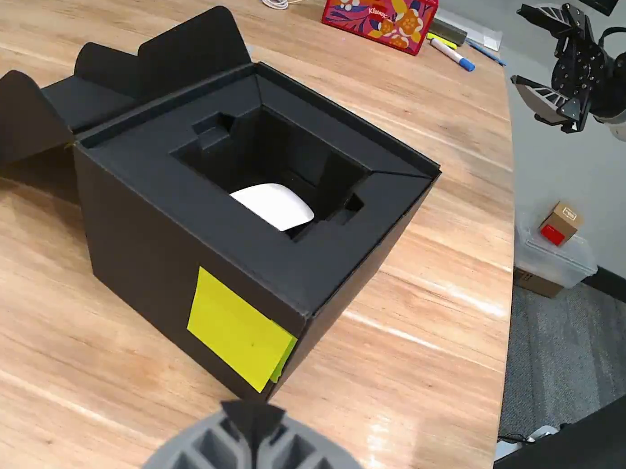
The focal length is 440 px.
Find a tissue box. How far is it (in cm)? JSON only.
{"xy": [369, 6], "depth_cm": 87.4}
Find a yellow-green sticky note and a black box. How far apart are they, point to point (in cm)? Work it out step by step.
Yellow-green sticky note: pixel (252, 345), depth ≈ 31.3 cm
Black box: pixel (240, 292), depth ≈ 28.8 cm
Offset in the image plane ≈ 3.8 cm
Depth offset = 31.3 - 28.8 = 2.5 cm
Total distance = sqrt(offset in the image plane^2 + depth offset^2) = sqrt(3.8^2 + 2.5^2) = 4.5 cm
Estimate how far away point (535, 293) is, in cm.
166.7
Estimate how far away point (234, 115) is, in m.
0.377
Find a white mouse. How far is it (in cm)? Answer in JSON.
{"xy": [268, 200], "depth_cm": 39.7}
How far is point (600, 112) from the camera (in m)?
0.471
